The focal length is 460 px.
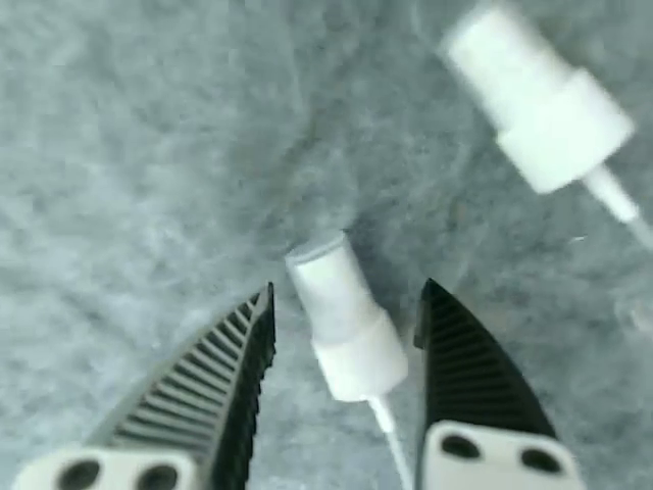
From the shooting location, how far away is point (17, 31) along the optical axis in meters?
0.114

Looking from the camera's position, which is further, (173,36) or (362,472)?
(362,472)

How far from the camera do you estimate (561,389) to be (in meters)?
0.148

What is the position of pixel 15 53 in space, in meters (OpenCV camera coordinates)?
(-0.076, -0.047, 0.116)

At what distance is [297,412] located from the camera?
0.150 m

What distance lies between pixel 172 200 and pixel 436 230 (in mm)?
74

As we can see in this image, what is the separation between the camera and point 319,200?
126 millimetres

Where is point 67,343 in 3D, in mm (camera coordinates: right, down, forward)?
(-73, 30, 136)

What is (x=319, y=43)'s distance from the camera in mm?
113

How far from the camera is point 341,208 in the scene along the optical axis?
12.7 centimetres

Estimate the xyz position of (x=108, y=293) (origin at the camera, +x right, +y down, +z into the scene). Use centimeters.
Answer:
(-6.1, 1.5, 13.5)

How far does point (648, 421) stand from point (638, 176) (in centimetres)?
8.3

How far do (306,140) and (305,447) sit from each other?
0.101 metres

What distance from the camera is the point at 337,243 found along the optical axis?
0.405 feet

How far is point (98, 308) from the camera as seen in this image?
13.3 centimetres

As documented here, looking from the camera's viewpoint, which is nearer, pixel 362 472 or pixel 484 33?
pixel 484 33

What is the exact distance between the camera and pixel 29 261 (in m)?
0.131

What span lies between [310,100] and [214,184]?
34 mm

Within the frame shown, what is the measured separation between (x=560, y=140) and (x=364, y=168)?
0.046m
